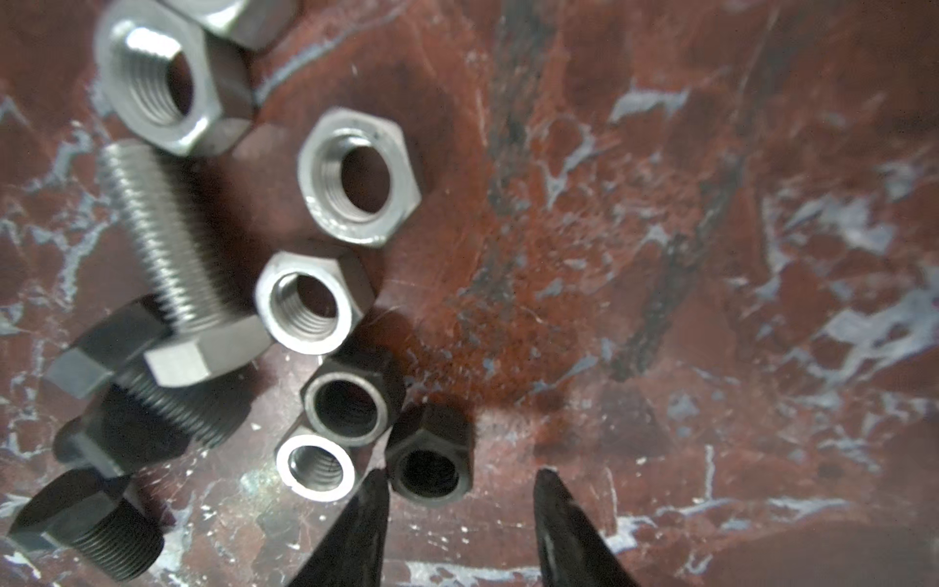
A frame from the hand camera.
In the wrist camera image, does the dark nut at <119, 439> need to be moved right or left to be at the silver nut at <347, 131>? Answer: right
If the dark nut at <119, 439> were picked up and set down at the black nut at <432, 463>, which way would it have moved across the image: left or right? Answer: right
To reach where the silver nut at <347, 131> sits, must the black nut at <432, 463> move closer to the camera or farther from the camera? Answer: closer
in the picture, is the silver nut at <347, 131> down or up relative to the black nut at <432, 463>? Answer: up
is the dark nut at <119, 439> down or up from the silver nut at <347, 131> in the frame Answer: down
